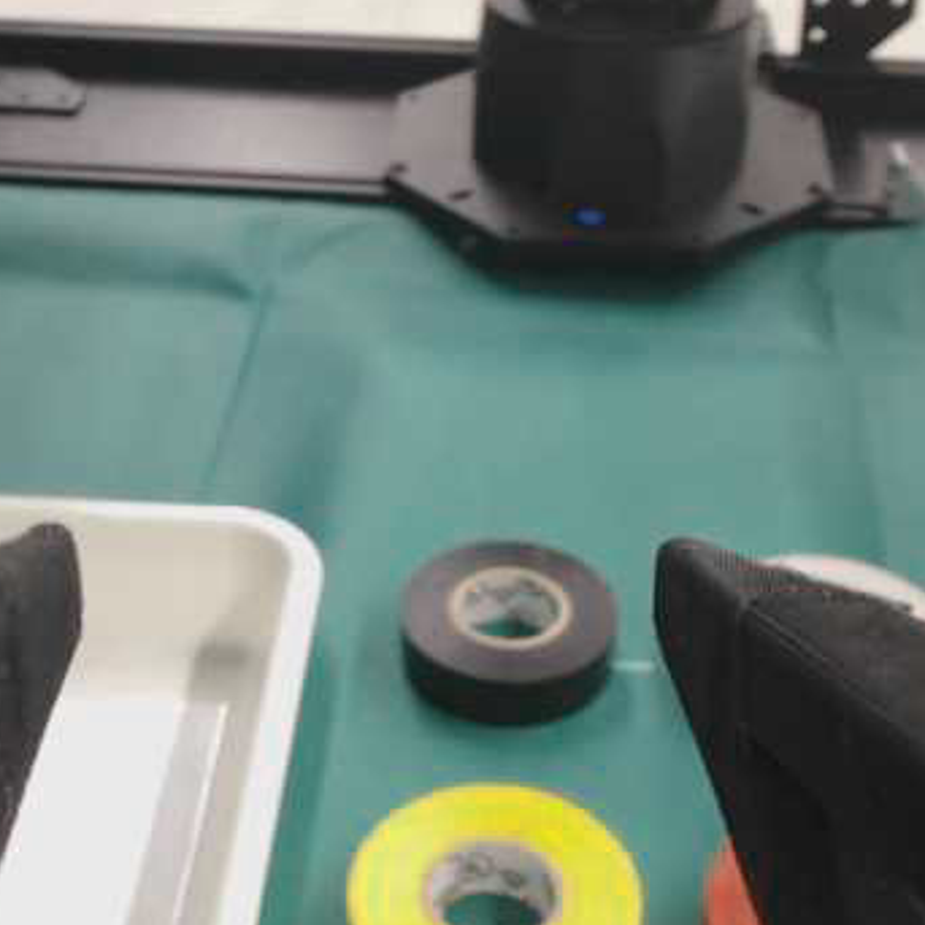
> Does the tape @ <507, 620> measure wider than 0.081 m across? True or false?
False.
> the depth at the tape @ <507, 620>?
Approximately 0.555 m.
